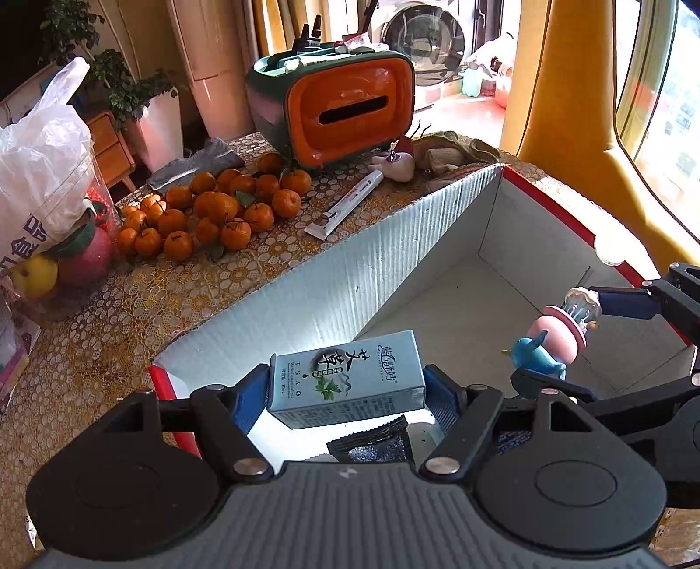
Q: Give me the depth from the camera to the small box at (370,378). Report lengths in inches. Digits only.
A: 5.2
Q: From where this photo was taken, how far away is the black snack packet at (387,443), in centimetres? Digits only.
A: 19.2
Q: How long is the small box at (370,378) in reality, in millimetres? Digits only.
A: 65
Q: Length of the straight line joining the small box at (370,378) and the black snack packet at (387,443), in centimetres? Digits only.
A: 8.7
